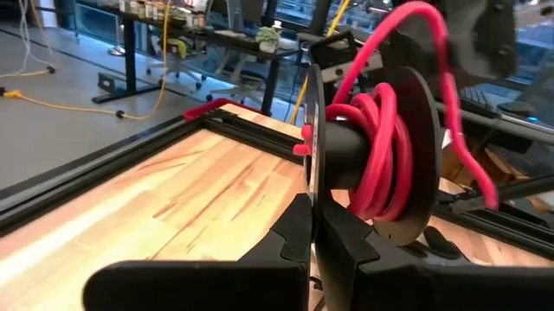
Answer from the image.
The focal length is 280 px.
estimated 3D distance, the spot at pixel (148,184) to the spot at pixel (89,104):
8.0 ft.
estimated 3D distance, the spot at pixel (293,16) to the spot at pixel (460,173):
8.7 ft.
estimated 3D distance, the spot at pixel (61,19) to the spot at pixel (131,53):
7.8 ft.
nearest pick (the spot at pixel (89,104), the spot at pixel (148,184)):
The spot at pixel (148,184).
